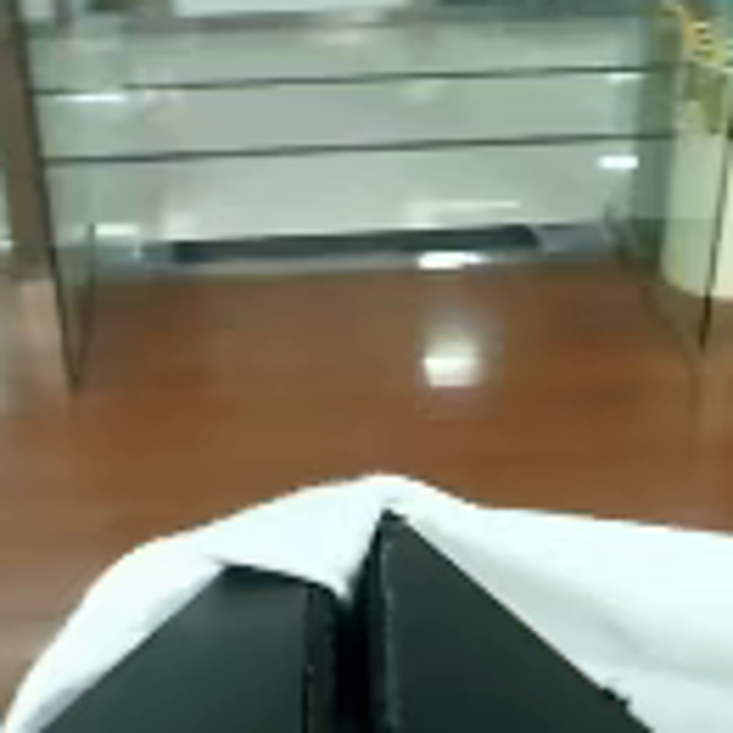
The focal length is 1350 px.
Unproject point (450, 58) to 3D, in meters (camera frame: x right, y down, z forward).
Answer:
(0.186, -0.684, 2.975)

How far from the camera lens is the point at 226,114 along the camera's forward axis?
297.5 cm

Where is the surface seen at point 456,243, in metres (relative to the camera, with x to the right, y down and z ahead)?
(0.211, -0.291, 3.171)

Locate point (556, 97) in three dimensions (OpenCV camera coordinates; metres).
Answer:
(0.432, -0.610, 3.043)

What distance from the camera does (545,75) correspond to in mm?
3013

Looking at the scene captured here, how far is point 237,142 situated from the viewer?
3014 mm

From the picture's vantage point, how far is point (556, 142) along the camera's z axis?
3.098m

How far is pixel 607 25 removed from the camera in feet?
9.752

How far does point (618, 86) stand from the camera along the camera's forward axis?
9.985 feet

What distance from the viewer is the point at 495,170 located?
10.215ft

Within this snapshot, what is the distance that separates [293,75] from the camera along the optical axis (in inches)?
116.27

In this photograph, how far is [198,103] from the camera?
2.955m
